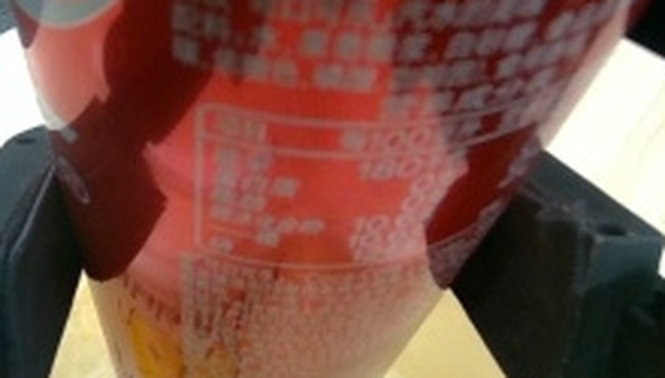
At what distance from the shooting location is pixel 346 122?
0.156 ft

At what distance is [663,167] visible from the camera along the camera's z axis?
0.41 metres

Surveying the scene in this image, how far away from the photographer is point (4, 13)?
1.25 metres

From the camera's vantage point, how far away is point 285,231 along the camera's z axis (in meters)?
0.06

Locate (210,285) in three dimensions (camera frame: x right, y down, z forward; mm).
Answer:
(-12, 10, 65)

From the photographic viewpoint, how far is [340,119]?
0.05 m

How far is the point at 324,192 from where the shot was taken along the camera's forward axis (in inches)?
2.11

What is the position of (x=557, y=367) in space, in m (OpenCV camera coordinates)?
(0.024, 0.020, 0.081)

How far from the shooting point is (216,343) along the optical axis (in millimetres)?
74

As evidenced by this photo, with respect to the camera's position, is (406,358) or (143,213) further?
(406,358)

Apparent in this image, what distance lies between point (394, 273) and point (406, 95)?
2.5 centimetres

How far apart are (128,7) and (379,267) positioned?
35 millimetres

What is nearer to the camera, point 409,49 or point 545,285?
point 409,49

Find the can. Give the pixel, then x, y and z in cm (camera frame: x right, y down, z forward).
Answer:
[297,110], at (-0.3, -0.6, 4.6)

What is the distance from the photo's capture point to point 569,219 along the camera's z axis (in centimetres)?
7.8

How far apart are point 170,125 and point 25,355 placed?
37mm

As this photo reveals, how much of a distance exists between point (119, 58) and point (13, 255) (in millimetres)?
32

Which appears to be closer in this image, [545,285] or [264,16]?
[264,16]
